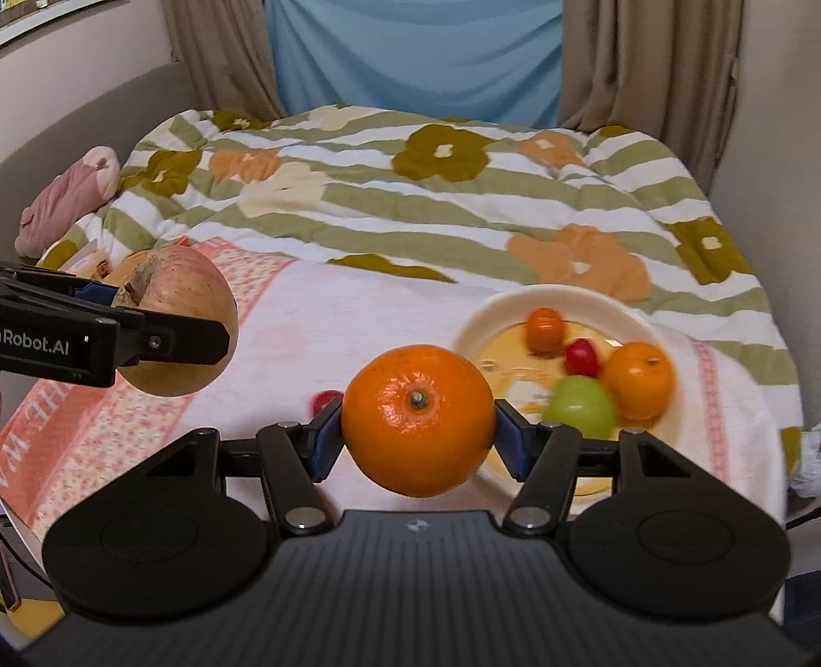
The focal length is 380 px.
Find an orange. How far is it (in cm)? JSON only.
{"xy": [417, 411], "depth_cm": 11.3}
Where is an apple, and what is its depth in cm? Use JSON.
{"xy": [580, 404], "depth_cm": 23.0}
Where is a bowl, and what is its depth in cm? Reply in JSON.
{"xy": [597, 311], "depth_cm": 32.2}
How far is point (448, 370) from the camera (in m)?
0.122
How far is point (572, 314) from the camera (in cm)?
33.1
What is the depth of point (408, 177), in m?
0.894
